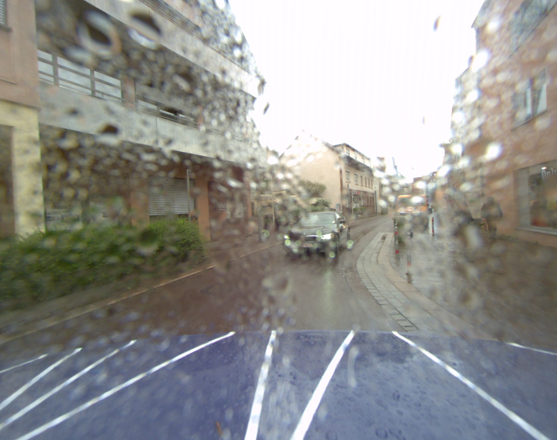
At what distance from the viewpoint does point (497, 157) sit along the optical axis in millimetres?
10363

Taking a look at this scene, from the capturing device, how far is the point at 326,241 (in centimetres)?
785

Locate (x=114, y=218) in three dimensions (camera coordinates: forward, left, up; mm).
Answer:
(7899, 5618, 65)

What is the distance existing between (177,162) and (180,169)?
1.20 ft

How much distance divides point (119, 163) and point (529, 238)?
14610mm

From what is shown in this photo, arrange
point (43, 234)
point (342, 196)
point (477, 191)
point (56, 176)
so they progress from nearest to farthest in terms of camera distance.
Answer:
point (43, 234)
point (56, 176)
point (477, 191)
point (342, 196)

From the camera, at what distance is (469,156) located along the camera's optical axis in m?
15.3

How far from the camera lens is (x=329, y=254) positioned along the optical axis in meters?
7.85

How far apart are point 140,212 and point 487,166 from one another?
15.5 metres

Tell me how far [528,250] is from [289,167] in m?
24.7

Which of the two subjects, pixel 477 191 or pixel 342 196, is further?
pixel 342 196

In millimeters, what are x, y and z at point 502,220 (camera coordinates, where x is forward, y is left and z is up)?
(9611, -8990, 10)

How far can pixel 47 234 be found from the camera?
13.9ft

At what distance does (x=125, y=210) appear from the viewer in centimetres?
812

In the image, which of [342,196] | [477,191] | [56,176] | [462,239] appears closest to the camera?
[56,176]

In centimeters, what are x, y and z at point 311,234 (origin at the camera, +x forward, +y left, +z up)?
(789, -108, -47)

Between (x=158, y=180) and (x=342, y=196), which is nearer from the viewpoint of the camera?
(x=158, y=180)

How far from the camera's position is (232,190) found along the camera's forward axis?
40.4 feet

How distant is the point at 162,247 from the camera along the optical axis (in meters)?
5.77

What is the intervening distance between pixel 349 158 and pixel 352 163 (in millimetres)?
3518

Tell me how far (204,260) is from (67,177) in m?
4.72

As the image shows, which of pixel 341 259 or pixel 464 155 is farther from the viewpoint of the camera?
pixel 464 155

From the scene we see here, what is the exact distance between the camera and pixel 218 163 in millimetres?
10098
